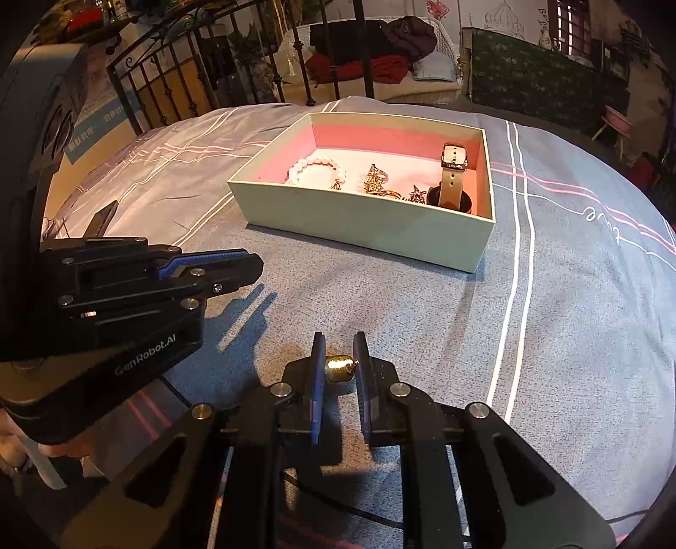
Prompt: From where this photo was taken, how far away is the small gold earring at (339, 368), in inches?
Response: 4.4 in

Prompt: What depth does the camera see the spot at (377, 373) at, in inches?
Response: 3.6 in

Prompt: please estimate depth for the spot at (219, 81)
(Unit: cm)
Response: 109.4 cm

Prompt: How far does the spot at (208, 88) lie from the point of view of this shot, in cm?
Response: 82.6 cm

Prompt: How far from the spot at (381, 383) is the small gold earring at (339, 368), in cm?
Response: 3.2 cm

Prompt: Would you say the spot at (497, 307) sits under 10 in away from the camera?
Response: yep

